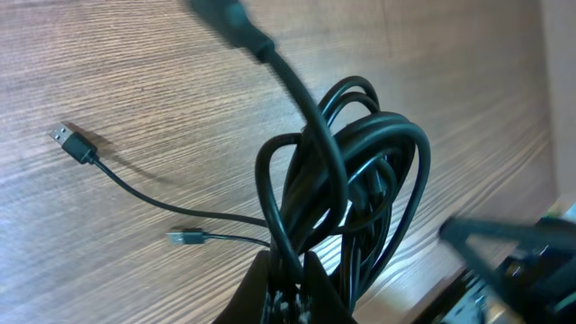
- line length point x=177, y=201 to point x=522, y=71 (cm): 65.7
- farther one between point x=522, y=71 and point x=258, y=86: point x=522, y=71
- deeper of point x=177, y=201 and point x=283, y=278: point x=177, y=201
- spatial distance point x=258, y=86 to point x=423, y=40 (cm): 26.2
- point x=423, y=40 distance from viewpoint (cm): 39.3
- camera depth of point x=545, y=205 (cm): 63.5
- d(point x=545, y=205, point x=538, y=298) (cm): 62.8
- point x=538, y=298 range from camera (cm): 16.9
